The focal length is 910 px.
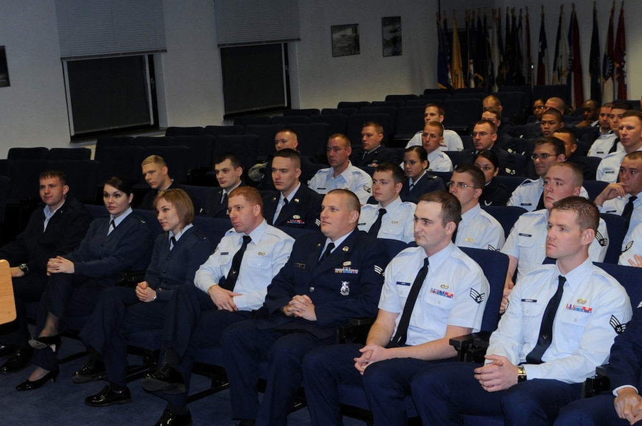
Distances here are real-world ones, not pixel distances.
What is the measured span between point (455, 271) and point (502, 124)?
641 centimetres

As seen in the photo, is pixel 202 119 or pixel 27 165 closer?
pixel 27 165

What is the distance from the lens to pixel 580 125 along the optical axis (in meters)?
10.1

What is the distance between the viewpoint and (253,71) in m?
14.7

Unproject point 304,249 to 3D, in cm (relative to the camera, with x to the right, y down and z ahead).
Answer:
(-9, 19, 471)

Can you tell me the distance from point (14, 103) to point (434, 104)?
5250 millimetres

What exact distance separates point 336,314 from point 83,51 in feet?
28.6

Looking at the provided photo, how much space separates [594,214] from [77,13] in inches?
380

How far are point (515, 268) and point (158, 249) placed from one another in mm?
2016

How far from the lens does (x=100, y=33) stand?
1225 centimetres

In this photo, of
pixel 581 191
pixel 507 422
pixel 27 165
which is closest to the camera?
pixel 507 422

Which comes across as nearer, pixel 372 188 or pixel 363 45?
pixel 372 188

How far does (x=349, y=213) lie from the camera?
454 centimetres

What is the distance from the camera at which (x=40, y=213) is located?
6082 millimetres

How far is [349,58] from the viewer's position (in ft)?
52.2

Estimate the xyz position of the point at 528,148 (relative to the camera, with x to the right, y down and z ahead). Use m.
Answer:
(1.83, -0.57, 8.22)

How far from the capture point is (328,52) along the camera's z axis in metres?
15.5

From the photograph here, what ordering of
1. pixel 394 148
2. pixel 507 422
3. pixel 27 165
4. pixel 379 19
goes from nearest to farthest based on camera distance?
pixel 507 422 < pixel 27 165 < pixel 394 148 < pixel 379 19

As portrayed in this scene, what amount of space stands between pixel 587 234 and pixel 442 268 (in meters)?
0.67

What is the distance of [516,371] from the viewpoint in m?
3.56

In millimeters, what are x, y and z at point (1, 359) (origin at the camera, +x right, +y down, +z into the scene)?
(-2158, 989, 6025)

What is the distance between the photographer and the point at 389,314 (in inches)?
164

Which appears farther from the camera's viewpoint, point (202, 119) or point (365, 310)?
point (202, 119)
